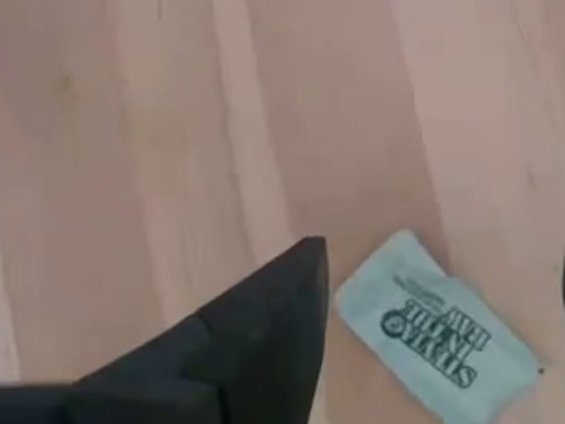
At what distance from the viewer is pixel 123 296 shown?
7.87 inches

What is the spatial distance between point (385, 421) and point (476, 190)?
0.246ft

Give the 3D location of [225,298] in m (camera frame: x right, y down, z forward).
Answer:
(-0.007, 0.012, 0.084)

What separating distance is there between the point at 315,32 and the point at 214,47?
33mm

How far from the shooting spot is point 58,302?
0.670ft

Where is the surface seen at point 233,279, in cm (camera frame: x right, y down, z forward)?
(-1.4, 2.1, 19.3)

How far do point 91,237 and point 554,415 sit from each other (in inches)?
6.02

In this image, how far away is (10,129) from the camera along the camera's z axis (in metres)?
0.210

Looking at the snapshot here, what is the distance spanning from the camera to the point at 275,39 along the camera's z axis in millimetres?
192

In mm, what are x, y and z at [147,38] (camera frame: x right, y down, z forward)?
(-42, -56, 201)

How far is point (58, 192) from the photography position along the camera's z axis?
20.5 cm

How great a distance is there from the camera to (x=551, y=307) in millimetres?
172

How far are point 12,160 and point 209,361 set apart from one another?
0.165 metres

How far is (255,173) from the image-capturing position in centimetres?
19.2

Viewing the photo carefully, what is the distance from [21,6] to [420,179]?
0.143 meters

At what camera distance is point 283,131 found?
0.190 m

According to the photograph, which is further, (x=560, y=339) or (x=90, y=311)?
(x=90, y=311)

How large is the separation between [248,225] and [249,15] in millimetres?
67

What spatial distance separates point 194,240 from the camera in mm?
195

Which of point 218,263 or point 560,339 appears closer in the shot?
point 560,339
